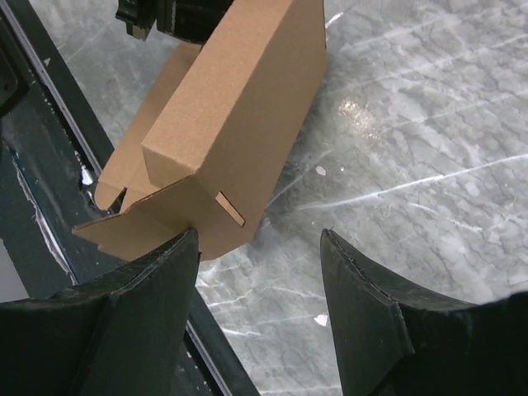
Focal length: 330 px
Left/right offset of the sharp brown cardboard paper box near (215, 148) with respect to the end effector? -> Left 1.6 cm
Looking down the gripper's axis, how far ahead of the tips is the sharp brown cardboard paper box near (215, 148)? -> About 1.3 cm
